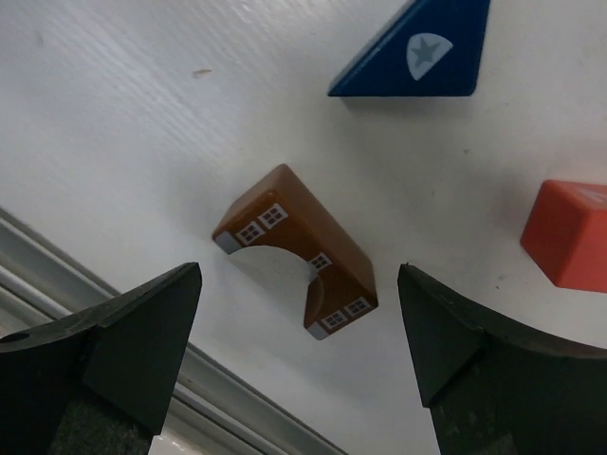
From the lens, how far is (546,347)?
0.068 metres

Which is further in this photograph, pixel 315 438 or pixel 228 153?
pixel 315 438

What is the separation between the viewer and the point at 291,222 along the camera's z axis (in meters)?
0.122

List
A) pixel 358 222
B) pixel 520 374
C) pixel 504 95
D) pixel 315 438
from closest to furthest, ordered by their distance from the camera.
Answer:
pixel 520 374
pixel 504 95
pixel 358 222
pixel 315 438

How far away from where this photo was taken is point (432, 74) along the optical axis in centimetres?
9.9

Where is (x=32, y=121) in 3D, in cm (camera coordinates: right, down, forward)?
(-10.8, -4.0, 14.3)

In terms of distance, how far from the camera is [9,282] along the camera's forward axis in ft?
0.666

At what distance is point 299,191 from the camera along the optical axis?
136 mm

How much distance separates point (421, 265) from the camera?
16.0cm

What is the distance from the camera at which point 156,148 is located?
0.473 feet

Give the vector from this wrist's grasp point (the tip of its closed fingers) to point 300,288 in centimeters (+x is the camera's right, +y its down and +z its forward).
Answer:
(0.1, 1.0, 2.1)

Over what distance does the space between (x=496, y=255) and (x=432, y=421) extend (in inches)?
3.06

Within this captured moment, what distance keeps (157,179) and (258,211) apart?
5.5 centimetres

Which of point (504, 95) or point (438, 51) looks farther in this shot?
point (504, 95)

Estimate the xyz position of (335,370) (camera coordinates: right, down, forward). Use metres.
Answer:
(0.012, 0.075, 0.192)

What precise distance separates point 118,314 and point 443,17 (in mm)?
110

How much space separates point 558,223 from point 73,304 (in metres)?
0.238

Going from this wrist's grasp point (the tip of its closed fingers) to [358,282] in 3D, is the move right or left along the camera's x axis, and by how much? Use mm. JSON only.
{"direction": "right", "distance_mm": 22}

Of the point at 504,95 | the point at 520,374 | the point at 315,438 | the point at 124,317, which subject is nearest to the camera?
the point at 520,374

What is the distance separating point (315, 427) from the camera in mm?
214

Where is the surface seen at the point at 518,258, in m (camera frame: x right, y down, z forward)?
(0.087, 0.014, 0.155)

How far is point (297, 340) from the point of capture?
0.185m

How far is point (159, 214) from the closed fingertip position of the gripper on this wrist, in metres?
0.064

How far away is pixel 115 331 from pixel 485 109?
0.434 ft

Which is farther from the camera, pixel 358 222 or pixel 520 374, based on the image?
pixel 358 222

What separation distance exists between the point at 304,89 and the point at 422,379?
0.343ft

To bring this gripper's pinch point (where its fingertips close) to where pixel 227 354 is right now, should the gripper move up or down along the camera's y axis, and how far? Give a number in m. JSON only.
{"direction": "down", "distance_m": 0.048}
